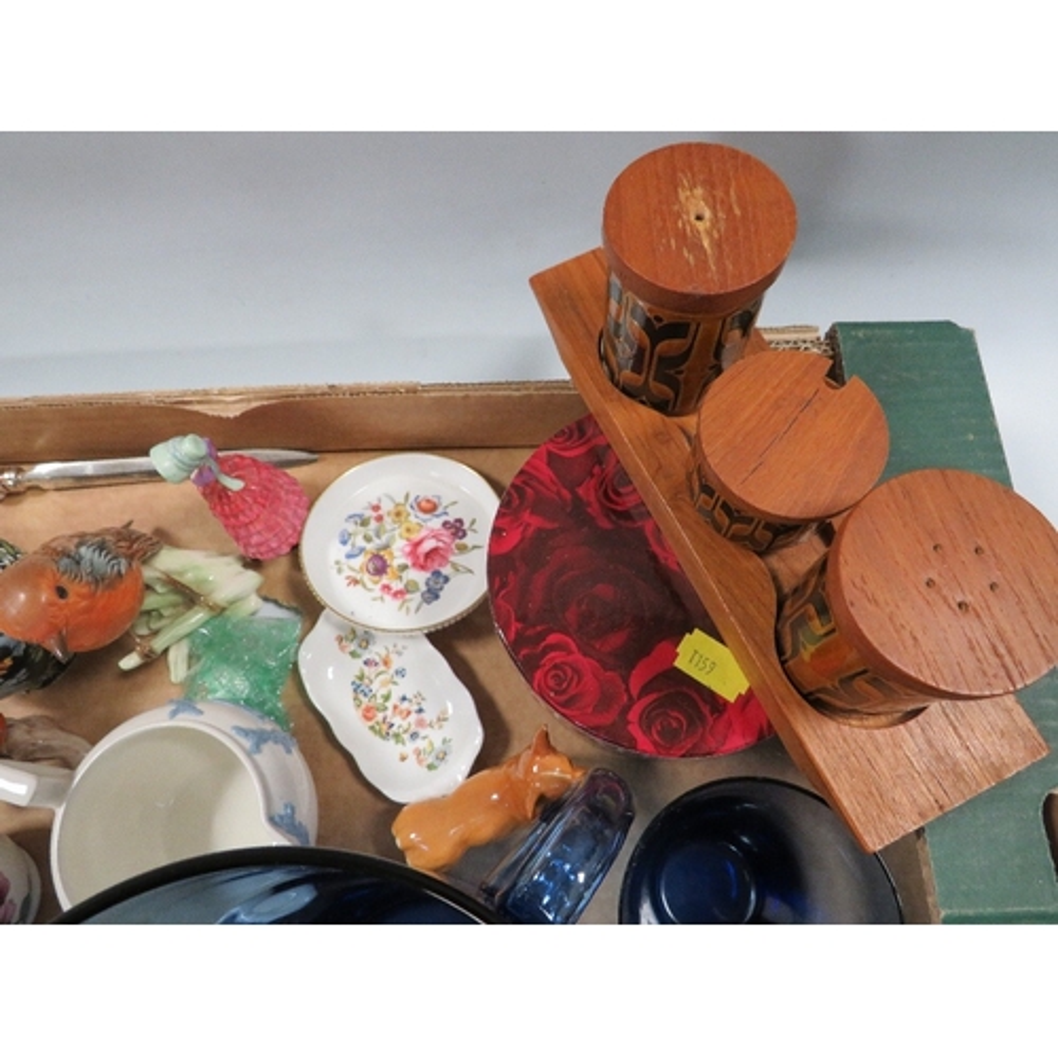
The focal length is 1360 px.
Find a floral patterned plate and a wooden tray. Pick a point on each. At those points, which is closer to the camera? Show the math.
Floral patterned plate: at (604, 606), depth ≈ 64.6 cm
Wooden tray: at (748, 614), depth ≈ 52.5 cm
Compare the depths: 52.5 < 64.6
Closer: wooden tray
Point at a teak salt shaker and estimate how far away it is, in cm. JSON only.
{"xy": [688, 267], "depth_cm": 47.6}
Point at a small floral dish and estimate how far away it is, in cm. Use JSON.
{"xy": [400, 542], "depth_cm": 73.2}
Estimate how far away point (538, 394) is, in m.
0.686
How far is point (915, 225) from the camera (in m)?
0.684
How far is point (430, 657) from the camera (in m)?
0.711
